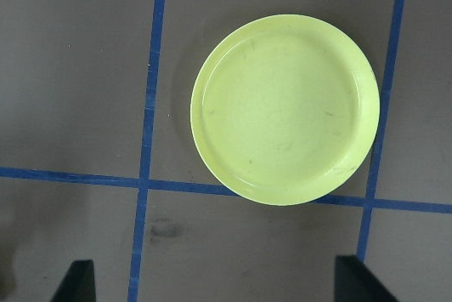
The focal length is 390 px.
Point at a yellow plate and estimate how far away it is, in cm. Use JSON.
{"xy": [285, 113], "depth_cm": 39.3}
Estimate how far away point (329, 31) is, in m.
0.375
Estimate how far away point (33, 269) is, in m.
0.406
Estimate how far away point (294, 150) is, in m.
0.398
